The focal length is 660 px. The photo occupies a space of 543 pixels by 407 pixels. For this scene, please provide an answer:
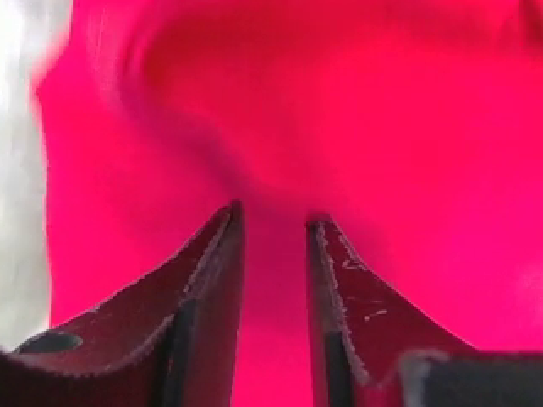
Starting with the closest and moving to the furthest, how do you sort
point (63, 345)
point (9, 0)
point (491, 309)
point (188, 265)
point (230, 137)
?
point (63, 345) < point (188, 265) < point (9, 0) < point (230, 137) < point (491, 309)

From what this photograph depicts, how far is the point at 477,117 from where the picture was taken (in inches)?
7.04

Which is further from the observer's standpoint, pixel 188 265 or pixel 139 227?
pixel 139 227

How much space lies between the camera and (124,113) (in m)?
0.154

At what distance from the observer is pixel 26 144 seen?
15.9cm

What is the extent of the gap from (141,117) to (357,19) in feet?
0.190

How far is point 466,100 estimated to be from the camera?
0.176 metres

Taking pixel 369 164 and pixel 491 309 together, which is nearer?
pixel 369 164

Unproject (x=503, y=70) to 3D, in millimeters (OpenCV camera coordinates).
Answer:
(63, -36, 174)

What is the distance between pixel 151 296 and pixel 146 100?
6.9 cm

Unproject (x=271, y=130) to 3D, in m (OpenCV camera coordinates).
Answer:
(0.000, -0.019, 0.167)

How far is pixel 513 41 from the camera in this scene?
0.171 metres

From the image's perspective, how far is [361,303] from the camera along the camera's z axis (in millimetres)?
92

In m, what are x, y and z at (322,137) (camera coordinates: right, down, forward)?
(0.013, -0.017, 0.171)

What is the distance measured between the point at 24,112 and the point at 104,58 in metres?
0.025

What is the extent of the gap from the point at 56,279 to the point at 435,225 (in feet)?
0.342

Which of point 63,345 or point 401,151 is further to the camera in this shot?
point 401,151

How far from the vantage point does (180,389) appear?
7.1cm

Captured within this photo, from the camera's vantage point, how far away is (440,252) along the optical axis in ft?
0.642

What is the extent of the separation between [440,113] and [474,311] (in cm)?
6.8

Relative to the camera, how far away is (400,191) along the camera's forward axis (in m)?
0.184

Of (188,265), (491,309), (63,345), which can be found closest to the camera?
(63,345)
